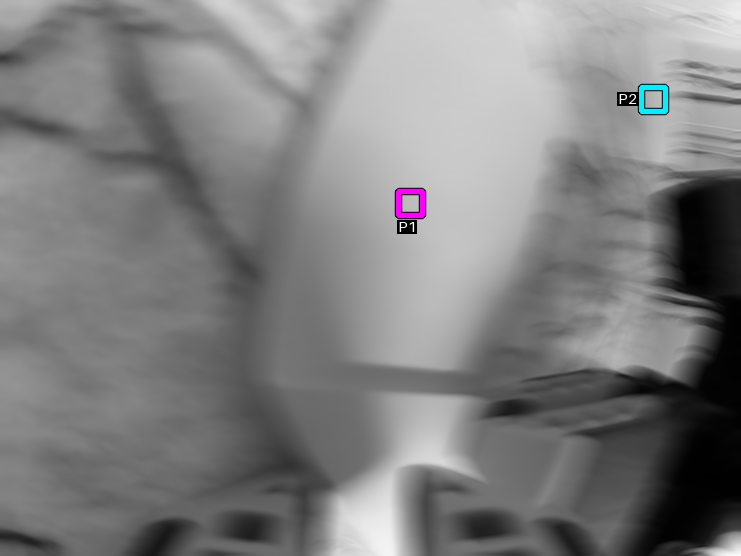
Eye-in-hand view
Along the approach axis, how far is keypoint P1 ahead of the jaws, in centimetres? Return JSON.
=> {"value_cm": 3.3}
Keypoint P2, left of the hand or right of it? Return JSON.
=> {"value": "right"}
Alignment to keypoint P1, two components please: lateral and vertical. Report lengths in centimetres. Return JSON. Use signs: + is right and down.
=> {"right_cm": 1.7, "down_cm": -5.2}
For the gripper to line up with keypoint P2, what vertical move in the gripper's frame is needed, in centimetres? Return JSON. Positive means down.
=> {"down_cm": -9.1}
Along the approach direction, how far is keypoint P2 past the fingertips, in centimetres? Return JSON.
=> {"value_cm": 18.9}
